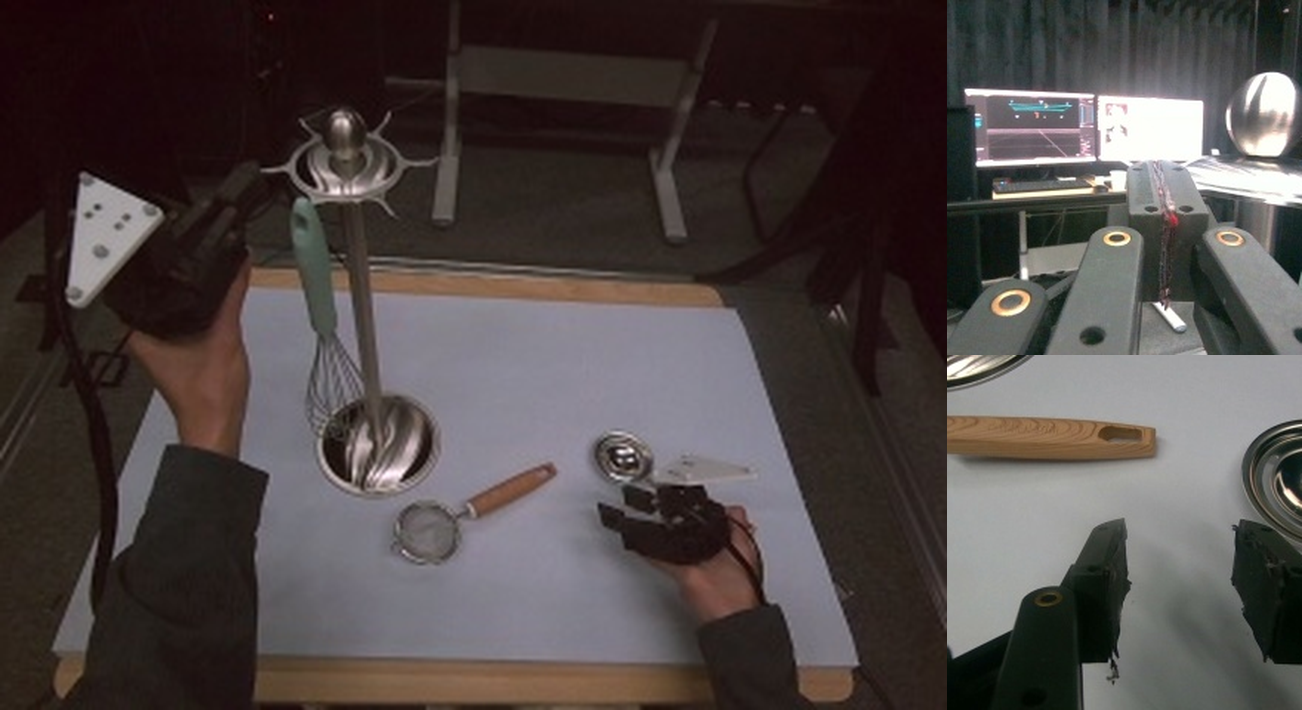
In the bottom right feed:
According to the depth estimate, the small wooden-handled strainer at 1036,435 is 17.3 centimeters from the camera.
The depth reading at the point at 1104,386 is 21.5 centimeters.
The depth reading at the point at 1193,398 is 19.5 centimeters.
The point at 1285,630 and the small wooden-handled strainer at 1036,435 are 15.0 centimeters apart.
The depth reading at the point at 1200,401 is 19.3 centimeters.
